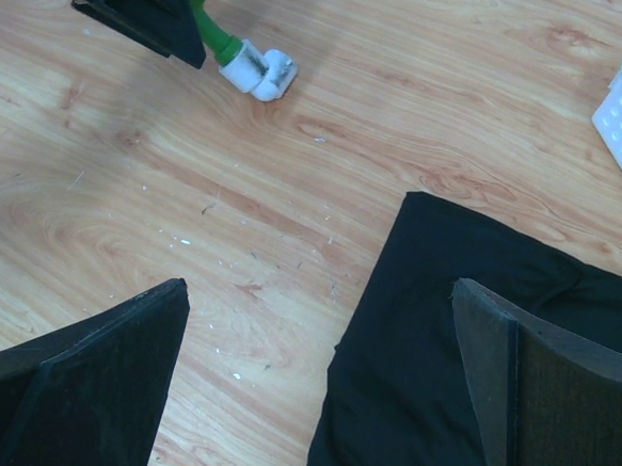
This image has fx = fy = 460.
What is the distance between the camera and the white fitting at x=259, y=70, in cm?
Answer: 41.4 cm
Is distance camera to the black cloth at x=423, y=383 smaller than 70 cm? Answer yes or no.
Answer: Yes
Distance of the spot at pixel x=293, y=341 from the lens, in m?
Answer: 0.375 m
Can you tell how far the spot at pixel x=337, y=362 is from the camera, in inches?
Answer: 13.8 in
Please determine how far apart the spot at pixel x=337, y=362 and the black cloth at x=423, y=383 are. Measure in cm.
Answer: 6.5 cm
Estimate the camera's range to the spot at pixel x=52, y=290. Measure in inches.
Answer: 16.5 in
